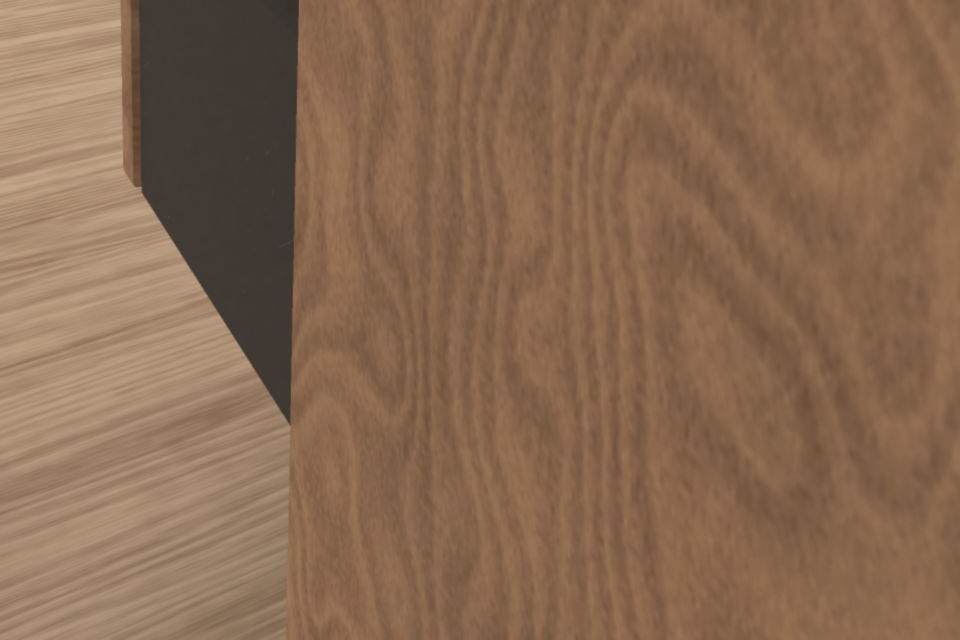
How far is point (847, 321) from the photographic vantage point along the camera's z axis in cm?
16.4

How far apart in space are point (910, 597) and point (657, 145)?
56 millimetres

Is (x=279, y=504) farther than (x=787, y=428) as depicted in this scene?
Yes

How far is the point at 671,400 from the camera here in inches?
7.75

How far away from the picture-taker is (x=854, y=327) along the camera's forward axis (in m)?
0.16

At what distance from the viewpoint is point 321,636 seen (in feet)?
1.08

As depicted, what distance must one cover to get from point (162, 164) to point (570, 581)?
0.26m

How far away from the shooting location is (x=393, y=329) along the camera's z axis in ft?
0.91

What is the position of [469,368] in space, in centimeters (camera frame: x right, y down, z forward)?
(-0.1, 0.6, 25.1)

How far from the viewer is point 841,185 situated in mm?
163

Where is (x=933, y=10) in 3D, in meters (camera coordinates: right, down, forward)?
(0.034, -0.023, 0.148)

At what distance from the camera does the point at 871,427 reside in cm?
16.2

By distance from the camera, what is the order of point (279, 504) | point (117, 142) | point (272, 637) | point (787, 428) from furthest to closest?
point (117, 142) → point (279, 504) → point (272, 637) → point (787, 428)

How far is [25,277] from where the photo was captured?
0.71 m

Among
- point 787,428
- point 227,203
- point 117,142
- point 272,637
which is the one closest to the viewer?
point 787,428

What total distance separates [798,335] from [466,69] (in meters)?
0.08

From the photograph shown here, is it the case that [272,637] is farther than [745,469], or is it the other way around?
[272,637]

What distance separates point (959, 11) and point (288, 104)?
0.731 ft

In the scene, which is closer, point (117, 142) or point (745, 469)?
point (745, 469)

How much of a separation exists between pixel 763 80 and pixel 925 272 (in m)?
0.03

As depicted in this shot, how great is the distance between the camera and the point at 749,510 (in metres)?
0.18

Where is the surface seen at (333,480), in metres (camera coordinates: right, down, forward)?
(-0.023, 0.026, 0.314)
